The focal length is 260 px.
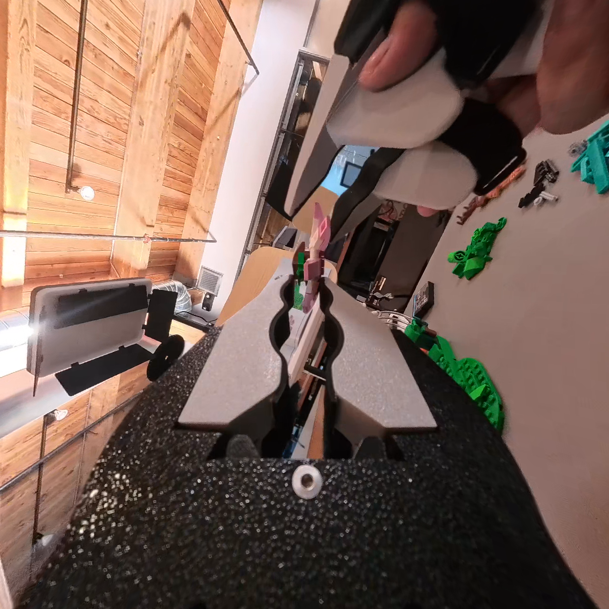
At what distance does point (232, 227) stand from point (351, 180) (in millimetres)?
2273

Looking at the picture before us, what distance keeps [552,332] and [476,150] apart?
13.9cm

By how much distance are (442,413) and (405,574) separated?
0.120 ft

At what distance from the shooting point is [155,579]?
0.039m

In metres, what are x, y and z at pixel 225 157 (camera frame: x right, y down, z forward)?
(-1.180, -2.179, 3.796)

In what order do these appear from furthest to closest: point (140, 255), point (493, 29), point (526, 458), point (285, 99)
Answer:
point (285, 99)
point (140, 255)
point (526, 458)
point (493, 29)

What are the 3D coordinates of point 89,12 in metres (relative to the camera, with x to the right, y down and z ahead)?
(-1.713, -2.325, 2.037)

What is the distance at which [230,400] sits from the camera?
0.069 m

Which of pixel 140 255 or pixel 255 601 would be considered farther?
pixel 140 255

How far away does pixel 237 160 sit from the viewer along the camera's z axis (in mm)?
3853

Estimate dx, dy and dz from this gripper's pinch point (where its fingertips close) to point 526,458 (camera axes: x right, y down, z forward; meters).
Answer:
(0.136, 0.110, 0.005)

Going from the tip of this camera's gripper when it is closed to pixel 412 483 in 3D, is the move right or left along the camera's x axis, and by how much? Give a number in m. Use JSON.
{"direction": "right", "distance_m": 0.021}

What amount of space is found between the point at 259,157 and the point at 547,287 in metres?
4.305

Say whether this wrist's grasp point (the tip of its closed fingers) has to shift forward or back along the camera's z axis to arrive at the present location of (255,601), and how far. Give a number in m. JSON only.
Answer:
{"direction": "back", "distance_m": 0.115}

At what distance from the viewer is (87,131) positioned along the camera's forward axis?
233.2cm

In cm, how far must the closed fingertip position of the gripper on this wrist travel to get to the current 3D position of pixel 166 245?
436.0

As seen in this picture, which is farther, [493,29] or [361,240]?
[361,240]

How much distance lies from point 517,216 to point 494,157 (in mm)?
202

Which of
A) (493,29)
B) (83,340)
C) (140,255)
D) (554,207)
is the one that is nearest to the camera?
(493,29)

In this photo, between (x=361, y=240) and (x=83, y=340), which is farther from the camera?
(x=361, y=240)

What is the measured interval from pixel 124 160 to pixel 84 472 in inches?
181.23

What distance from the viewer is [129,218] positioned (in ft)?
9.499

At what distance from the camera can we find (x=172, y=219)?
3808 millimetres

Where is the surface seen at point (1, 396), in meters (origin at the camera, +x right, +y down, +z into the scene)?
(-2.075, 0.632, 1.747)

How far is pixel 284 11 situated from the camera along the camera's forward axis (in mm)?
3353

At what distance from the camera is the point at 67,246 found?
252.5cm

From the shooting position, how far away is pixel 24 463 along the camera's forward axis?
3.006m
